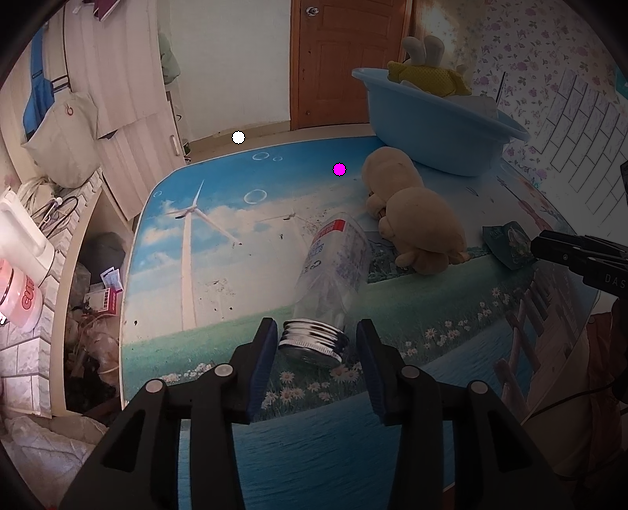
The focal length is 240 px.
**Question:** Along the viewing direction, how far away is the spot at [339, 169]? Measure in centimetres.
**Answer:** Maybe 24cm.

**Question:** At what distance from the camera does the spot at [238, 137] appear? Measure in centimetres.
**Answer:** It's 138cm away.

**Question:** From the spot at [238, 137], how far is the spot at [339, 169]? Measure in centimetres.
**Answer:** I'd say 145cm.

